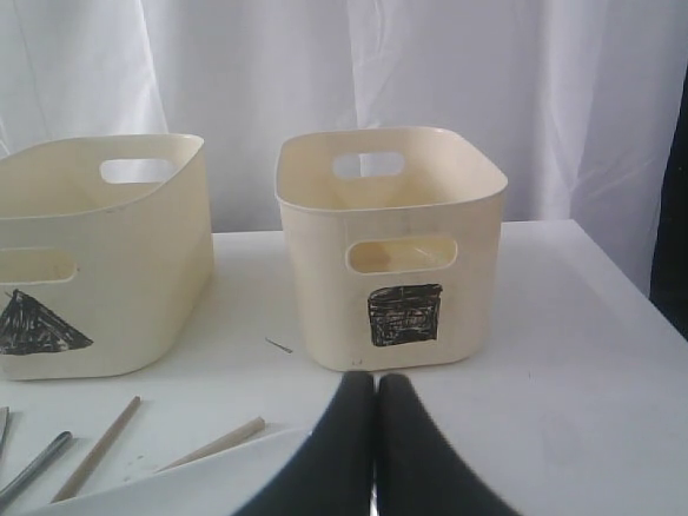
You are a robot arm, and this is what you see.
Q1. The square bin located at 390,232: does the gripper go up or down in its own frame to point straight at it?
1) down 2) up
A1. 1

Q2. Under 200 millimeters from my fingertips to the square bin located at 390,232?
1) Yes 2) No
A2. 2

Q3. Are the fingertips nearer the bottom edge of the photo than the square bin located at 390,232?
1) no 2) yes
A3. 2

